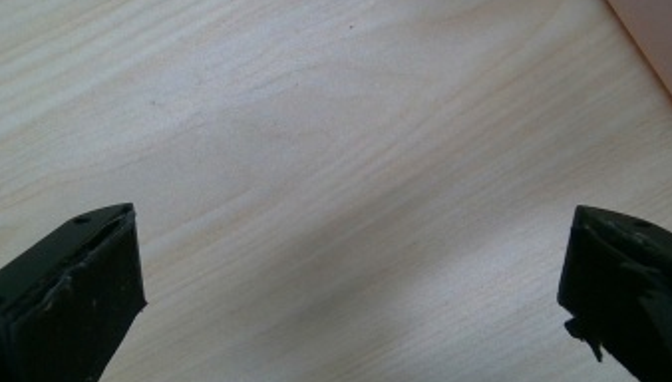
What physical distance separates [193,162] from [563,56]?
0.14 m

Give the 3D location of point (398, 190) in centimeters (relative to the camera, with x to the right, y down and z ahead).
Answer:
(2.1, 0.0, 15.1)

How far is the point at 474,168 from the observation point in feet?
0.50

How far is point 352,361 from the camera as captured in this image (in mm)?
148

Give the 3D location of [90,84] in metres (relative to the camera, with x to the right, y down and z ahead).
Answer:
(-0.090, -0.039, 0.153)

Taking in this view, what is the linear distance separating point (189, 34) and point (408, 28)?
0.08m

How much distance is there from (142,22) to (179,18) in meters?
0.01

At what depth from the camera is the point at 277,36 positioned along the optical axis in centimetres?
15.5

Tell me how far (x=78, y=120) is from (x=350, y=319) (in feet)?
0.40

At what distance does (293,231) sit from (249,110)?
0.05m

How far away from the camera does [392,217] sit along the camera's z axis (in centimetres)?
15.1

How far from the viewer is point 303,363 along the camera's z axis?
14.7cm

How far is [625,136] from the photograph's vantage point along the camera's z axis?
0.503 feet

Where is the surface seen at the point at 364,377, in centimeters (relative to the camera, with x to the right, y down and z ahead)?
(1.0, 6.4, 14.7)

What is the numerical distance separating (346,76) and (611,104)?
9.2cm

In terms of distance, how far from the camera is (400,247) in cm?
15.0

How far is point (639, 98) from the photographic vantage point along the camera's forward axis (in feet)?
0.51

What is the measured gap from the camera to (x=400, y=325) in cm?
14.8
